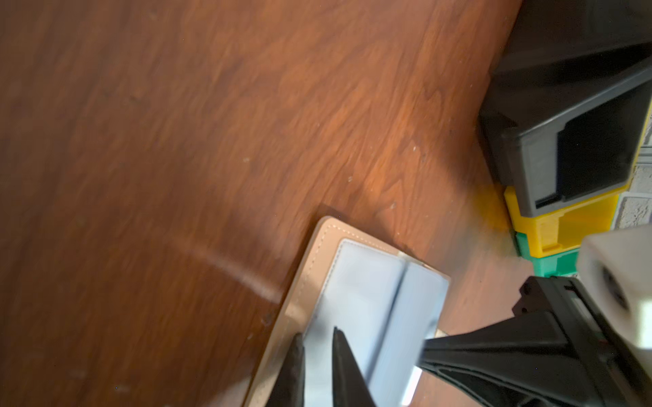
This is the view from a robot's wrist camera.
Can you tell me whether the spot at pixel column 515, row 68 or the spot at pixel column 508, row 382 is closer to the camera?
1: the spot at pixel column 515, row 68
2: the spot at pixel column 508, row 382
2

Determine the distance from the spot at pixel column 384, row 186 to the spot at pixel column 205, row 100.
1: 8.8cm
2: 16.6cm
1

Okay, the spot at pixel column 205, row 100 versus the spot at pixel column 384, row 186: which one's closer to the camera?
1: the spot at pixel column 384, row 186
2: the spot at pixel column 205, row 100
2

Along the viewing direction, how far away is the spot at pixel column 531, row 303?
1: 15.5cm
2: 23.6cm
1

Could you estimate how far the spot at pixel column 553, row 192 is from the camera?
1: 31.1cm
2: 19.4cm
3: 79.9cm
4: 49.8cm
2

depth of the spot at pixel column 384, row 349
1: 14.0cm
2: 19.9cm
1

